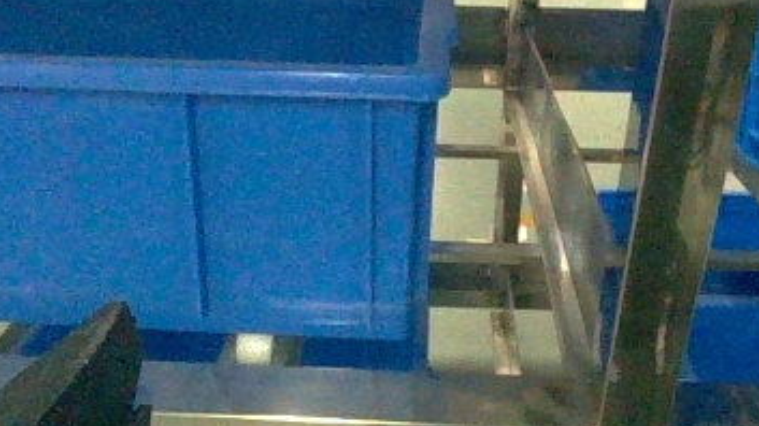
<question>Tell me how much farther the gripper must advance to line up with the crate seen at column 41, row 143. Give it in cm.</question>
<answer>32.9</answer>
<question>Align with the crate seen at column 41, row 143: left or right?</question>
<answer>left</answer>
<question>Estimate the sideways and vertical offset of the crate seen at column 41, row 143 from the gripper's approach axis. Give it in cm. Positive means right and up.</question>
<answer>(-21.8, -18.5)</answer>
